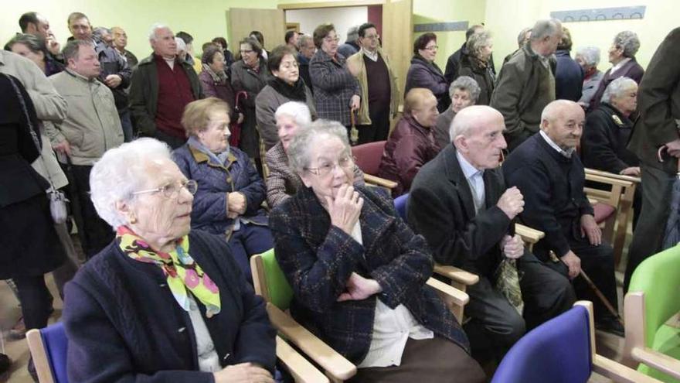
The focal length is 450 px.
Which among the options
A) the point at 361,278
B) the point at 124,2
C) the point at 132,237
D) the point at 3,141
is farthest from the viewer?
the point at 124,2

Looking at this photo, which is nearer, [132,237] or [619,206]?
[132,237]

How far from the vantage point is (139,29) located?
6.24 m

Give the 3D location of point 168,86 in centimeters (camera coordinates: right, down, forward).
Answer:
(-121, -74, 320)

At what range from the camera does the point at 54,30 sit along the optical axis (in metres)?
5.48

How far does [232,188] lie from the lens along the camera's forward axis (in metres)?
2.29

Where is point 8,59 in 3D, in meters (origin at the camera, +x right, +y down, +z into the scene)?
(-1.51, -0.60, 2.06)

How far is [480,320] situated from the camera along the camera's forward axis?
1835mm

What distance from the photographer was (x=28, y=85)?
216 centimetres

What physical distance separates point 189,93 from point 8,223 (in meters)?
1.71

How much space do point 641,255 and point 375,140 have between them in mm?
2417

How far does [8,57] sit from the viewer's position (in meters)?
2.06

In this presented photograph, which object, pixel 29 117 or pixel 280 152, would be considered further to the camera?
pixel 280 152

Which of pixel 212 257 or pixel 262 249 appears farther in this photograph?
pixel 262 249

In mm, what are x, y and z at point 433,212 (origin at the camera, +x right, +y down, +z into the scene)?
(373, 83, 1801)

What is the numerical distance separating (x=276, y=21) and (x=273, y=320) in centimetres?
664

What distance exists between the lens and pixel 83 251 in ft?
9.96

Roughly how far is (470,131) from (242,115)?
9.45 feet

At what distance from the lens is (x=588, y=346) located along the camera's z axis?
4.02 ft

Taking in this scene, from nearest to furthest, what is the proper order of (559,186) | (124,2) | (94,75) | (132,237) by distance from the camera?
(132,237)
(559,186)
(94,75)
(124,2)

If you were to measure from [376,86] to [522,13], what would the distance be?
7.95 ft

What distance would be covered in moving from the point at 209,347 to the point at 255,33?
511 cm

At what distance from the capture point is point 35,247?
194cm
